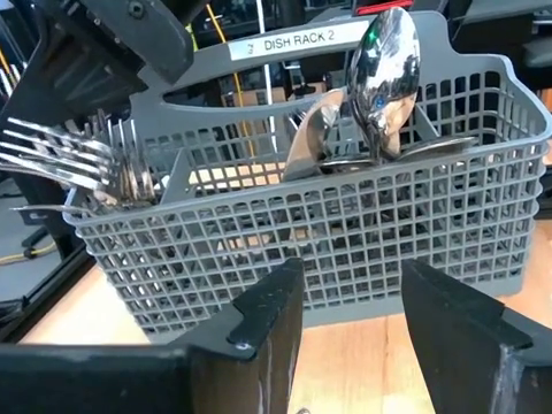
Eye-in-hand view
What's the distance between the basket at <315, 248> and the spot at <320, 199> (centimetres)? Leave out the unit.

4.0

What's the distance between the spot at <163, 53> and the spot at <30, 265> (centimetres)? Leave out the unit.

244.2

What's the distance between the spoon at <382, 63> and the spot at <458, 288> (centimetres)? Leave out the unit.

13.7

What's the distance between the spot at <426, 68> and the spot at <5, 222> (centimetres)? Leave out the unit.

320.0

